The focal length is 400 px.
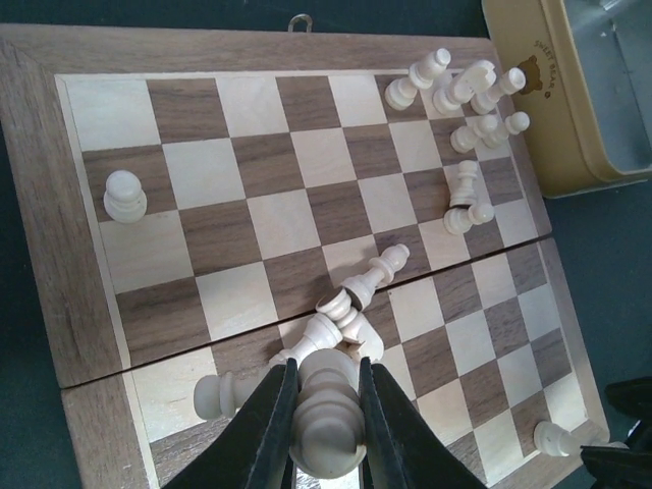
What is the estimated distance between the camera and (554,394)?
249 millimetres

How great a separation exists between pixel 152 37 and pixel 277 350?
0.498 feet

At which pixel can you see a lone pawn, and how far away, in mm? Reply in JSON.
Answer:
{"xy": [125, 197], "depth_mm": 139}

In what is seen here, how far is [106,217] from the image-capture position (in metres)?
0.158

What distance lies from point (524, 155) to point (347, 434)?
0.872 ft

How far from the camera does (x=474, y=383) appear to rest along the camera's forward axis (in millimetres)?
223

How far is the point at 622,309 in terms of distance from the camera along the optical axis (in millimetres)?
333

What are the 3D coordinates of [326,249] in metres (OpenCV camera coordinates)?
(-0.001, 0.001, 0.197)

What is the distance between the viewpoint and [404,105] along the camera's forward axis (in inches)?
8.96

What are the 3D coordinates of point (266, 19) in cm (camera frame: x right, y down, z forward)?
(-3.6, -13.3, 23.3)

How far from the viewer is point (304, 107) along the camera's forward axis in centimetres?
20.5

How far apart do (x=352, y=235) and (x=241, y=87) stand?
91mm

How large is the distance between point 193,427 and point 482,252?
0.182 metres

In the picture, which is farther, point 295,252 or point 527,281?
point 527,281

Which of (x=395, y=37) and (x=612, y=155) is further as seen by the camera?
(x=612, y=155)

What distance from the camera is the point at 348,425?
63 millimetres

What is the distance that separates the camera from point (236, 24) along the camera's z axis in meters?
0.224

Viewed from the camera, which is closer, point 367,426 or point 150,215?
point 367,426
